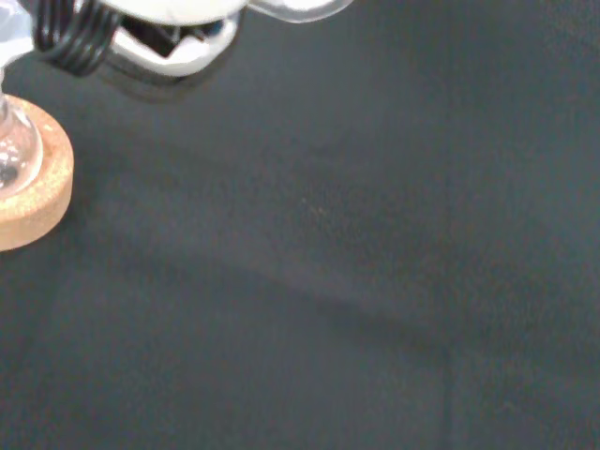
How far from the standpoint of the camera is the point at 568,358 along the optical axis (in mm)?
394

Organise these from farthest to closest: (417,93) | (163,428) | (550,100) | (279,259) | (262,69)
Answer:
(550,100) > (417,93) > (262,69) > (279,259) > (163,428)

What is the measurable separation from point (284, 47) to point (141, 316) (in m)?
0.25

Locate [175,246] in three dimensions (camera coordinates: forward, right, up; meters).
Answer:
(0.328, -0.073, -0.012)

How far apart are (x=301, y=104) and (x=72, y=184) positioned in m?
0.18

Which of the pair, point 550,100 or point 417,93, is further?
point 550,100

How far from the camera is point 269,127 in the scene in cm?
40.1

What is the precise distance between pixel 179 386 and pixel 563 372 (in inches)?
10.07

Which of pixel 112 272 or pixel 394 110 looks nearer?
pixel 112 272

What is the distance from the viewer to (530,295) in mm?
411

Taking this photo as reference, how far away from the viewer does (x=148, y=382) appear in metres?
0.28

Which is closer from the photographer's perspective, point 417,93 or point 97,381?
point 97,381

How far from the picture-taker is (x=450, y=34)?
547mm

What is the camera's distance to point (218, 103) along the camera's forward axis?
39.5 cm

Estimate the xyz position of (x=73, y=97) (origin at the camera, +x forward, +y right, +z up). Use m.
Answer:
(0.353, -0.140, 0.078)

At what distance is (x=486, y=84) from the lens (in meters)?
0.53

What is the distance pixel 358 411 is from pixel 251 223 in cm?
12.7

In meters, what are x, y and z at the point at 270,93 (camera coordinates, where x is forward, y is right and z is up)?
(0.419, -0.024, 0.097)

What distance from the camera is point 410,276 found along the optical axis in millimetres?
380

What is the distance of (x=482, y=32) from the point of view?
1.867 feet

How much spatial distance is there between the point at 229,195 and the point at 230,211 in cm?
1.2

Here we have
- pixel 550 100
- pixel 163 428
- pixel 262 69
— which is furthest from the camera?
pixel 550 100

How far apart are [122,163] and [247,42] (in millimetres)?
155
